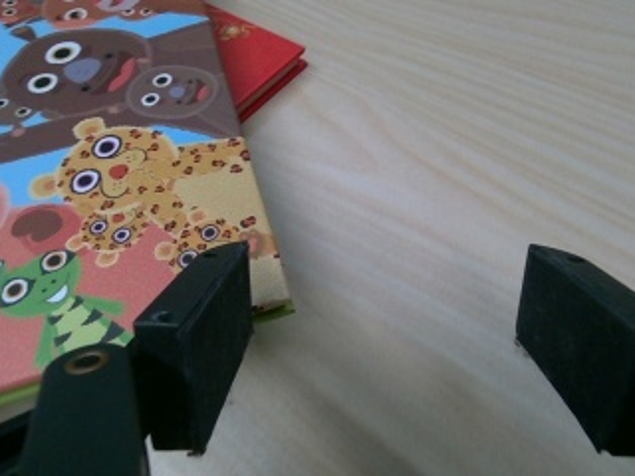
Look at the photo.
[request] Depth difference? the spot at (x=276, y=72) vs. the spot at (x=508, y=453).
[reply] 6.7 cm
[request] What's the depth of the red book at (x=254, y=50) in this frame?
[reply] 18.5 cm
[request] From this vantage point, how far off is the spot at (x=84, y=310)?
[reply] 10.0 cm
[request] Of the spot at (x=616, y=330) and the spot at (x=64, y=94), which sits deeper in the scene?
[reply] the spot at (x=64, y=94)
